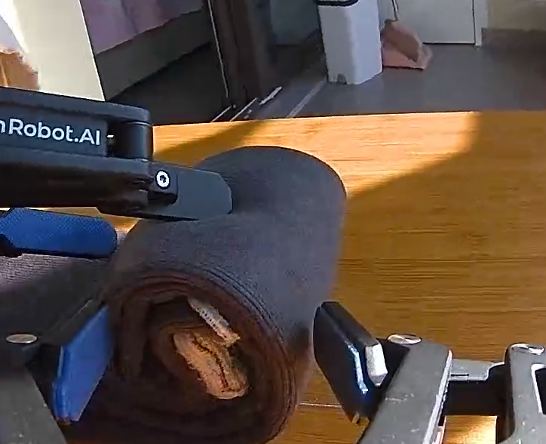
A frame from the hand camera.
Now find how far the spot at 500,167 is from the dark rolled garment at 243,271. A rough figure will do. 25 cm
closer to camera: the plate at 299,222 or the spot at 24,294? Not in view
